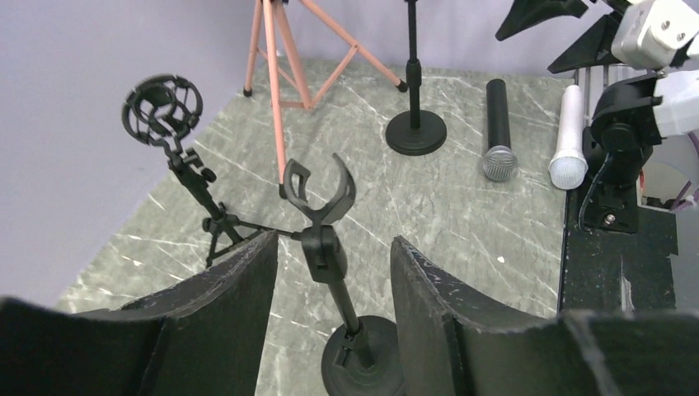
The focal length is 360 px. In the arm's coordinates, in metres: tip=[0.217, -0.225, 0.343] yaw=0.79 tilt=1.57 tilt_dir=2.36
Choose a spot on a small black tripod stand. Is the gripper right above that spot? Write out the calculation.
Small black tripod stand: at (368, 379)
Going straight down, the gripper lands: below the image
Offset right in the image ≈ -0.027 m
Offset up in the image ≈ 0.020 m
Image right, in the arm's axes = (cos(yaw), sin(yaw)) = (cos(0.79), sin(0.79)) = (0.704, 0.710)
Image up, in the arm's axes = (-sin(yaw), cos(yaw)) = (-0.710, 0.704)
Move = offset right · image right + offset up · image up = -0.027 · (0.704, 0.710) + 0.020 · (-0.710, 0.704) = (-0.033, -0.005) m
New position = tip + move = (0.217, -0.225) + (-0.033, -0.005) = (0.184, -0.230) m
Length of the move = √((-0.033)² + (-0.005)²) = 0.033 m
Lined up (within 0.02 m)? 0.033 ≥ 0.02, so no
